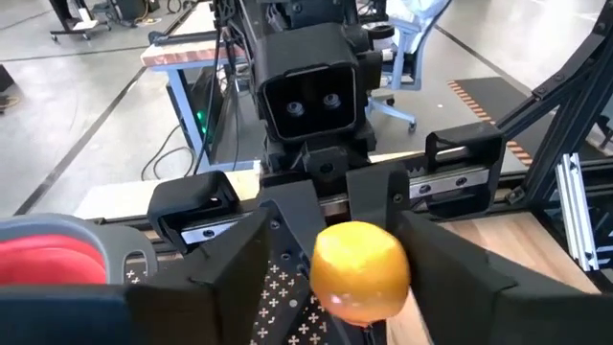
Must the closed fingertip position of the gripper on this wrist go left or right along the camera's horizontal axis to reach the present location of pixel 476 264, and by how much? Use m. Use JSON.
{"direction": "right", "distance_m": 0.027}

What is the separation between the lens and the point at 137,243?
0.692 feet

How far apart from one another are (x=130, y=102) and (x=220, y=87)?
1100mm

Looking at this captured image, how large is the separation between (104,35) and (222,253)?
577.8cm

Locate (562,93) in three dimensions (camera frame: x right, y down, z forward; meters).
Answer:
(0.287, -0.092, 0.346)

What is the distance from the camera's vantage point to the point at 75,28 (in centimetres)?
437.8

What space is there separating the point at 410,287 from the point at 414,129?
2.238 meters

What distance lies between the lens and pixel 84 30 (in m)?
4.389

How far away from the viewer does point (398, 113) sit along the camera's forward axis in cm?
222.8

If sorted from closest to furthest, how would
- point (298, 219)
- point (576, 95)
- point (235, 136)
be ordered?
point (298, 219)
point (576, 95)
point (235, 136)

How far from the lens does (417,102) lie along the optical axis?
2.475 metres

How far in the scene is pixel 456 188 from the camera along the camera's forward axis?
0.178 m

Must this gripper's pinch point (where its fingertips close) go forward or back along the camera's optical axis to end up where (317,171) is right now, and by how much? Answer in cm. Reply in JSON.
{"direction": "forward", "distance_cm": 5.3}

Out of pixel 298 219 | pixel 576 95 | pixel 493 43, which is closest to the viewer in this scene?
pixel 298 219

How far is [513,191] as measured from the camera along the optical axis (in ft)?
1.549

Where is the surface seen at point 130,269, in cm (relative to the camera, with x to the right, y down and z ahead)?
(-11.5, 6.1, 19.9)

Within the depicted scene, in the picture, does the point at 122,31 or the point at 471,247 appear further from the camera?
the point at 122,31

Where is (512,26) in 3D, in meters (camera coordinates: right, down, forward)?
(2.441, -1.774, 3.663)

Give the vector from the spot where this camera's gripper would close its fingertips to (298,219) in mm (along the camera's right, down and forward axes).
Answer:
(-15, 1, 32)

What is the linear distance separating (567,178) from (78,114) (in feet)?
11.076

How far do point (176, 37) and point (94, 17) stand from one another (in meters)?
4.547

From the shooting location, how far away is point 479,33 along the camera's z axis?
358.2 centimetres

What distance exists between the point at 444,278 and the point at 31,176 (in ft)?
9.150

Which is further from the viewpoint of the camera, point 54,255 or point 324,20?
point 54,255

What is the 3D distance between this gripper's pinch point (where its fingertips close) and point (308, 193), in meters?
0.038

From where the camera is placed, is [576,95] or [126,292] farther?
[576,95]

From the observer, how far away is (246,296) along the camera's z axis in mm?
74
